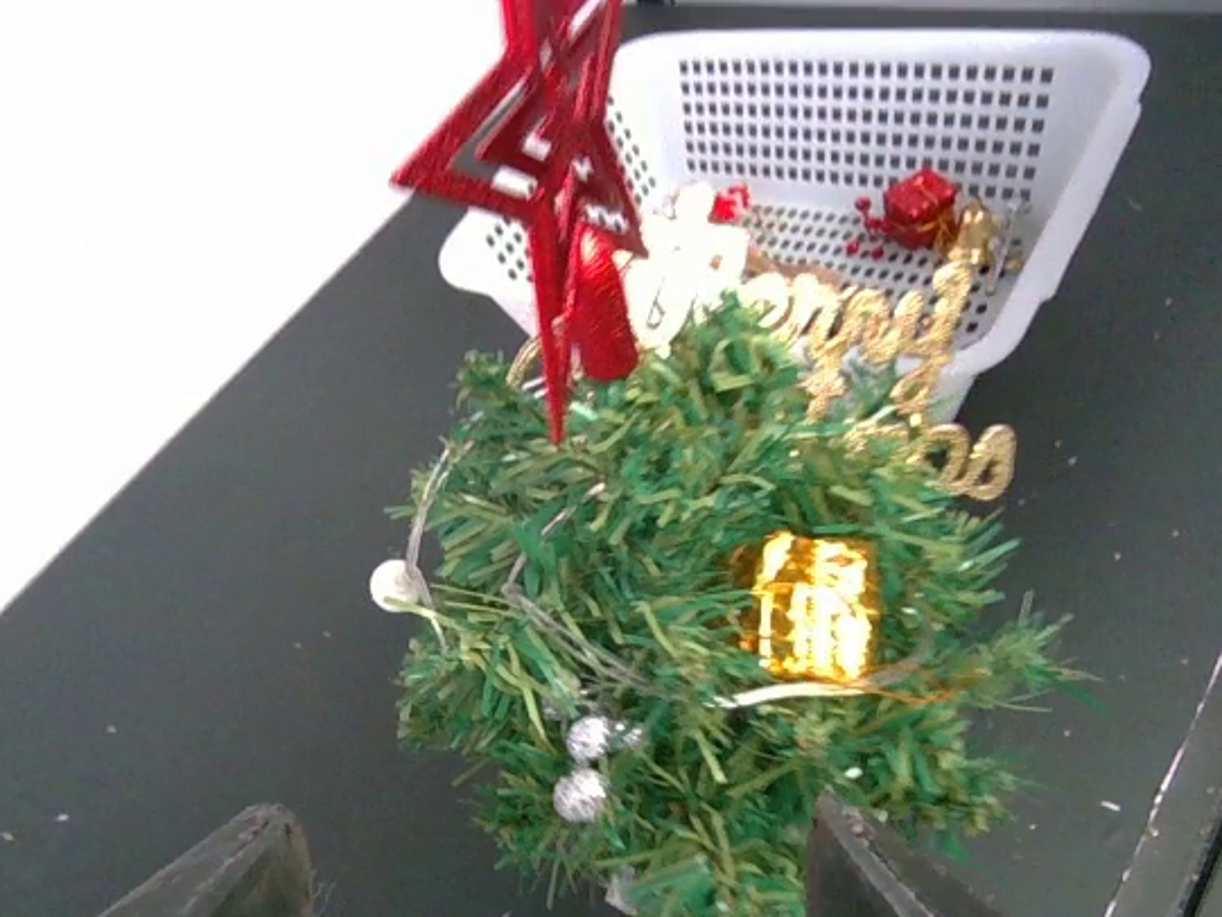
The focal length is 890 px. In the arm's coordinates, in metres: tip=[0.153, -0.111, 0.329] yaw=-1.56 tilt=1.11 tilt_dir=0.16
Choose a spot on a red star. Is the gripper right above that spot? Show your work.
Red star: pixel (556, 66)
Going straight down, the gripper lands: below the image
Gap right in the image: about 0.009 m
Gap up in the image: about 0.104 m
Image right, in the arm's axes = (cos(yaw), sin(yaw)) = (cos(-1.56), sin(-1.56)) = (0.011, -1.000)
Image up, in the arm's axes = (-sin(yaw), cos(yaw)) = (1.000, 0.011)
Move = gap right * image right + gap up * image up = 0.009 * (0.011, -1.000) + 0.104 * (1.000, 0.011) = (0.104, -0.008) m
Target = tip + move = (0.153, -0.111) + (0.104, -0.008) = (0.257, -0.119) m
Distance to move = sqrt(0.104^2 + (-0.008)^2) = 0.104 m
Lined up (within 0.02 m)? 0.104 >= 0.02, so no
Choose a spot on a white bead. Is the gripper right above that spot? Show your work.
White bead: pixel (396, 586)
Going straight down, the gripper lands: below the image
Gap right in the image: about -0.082 m
Gap up in the image: about 0.114 m
Image right, in the arm's axes = (cos(yaw), sin(yaw)) = (cos(-1.56), sin(-1.56)) = (0.011, -1.000)
Image up, in the arm's axes = (-sin(yaw), cos(yaw)) = (1.000, 0.011)
Move = gap right * image right + gap up * image up = -0.082 * (0.011, -1.000) + 0.114 * (1.000, 0.011) = (0.113, 0.083) m
Target = tip + move = (0.153, -0.111) + (0.113, 0.083) = (0.266, -0.028) m
Distance to move = sqrt(0.113^2 + 0.083^2) = 0.140 m
Lined up (within 0.02 m)? 0.140 >= 0.02, so no
